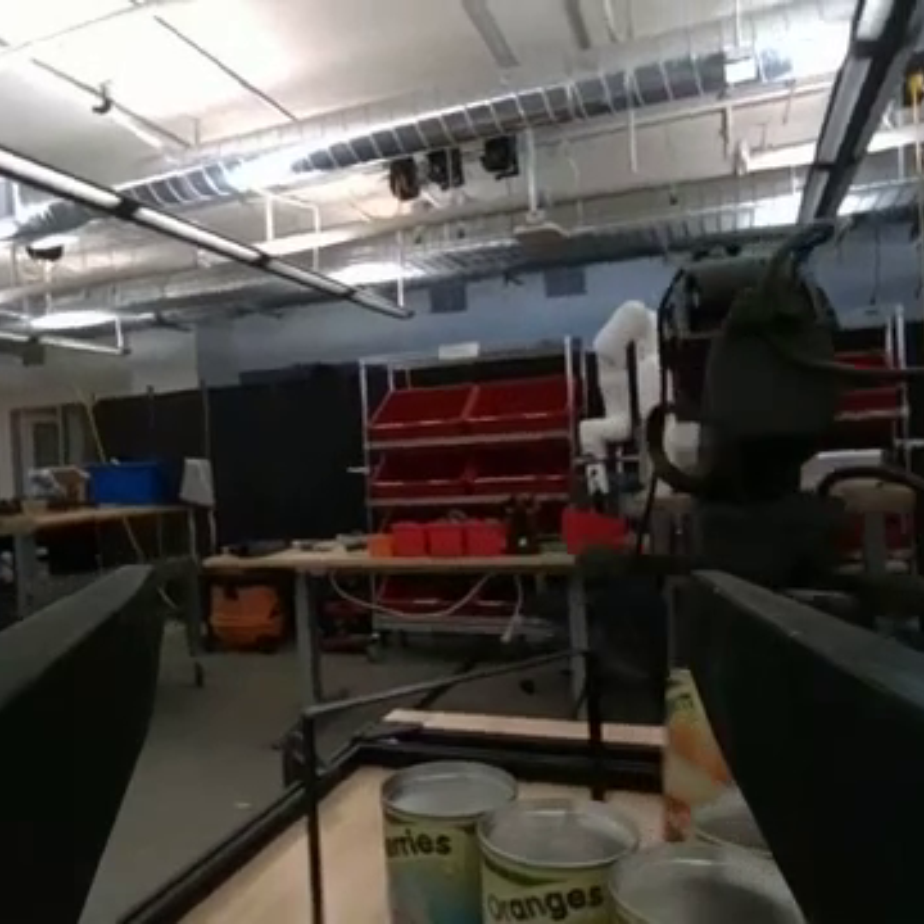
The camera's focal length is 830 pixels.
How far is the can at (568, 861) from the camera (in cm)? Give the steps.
True size ≈ 5.3 cm
Endpoints: (483, 861), (617, 861)
Size in the image = 617 - 483 = 134 px
Depth = focal length * true size / size in the image = 830 * 5.3 / 134 = 32.8 cm
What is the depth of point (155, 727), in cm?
386.4
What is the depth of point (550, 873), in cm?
32.2
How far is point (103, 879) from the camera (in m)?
2.45
